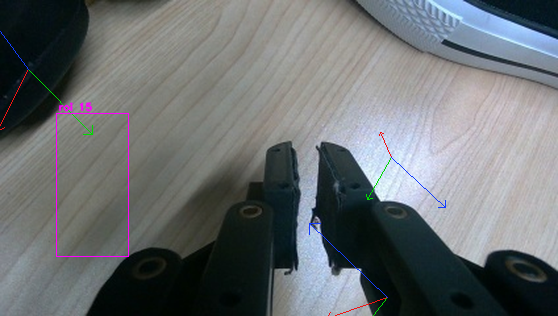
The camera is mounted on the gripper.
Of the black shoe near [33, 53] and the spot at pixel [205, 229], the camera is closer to the black shoe near [33, 53].
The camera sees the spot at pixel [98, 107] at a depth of 125 mm.
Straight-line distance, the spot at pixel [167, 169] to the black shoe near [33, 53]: 59 mm.
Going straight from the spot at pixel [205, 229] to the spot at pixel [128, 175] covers 40 mm.
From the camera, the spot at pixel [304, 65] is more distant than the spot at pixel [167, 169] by 22 mm.
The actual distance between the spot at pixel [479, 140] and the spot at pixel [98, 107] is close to 192 mm.
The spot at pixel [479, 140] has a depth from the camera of 154 mm.
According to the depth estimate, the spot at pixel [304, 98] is 142 mm from the camera.
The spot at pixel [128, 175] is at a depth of 121 mm.
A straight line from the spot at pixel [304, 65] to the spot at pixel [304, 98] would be 18 mm long.
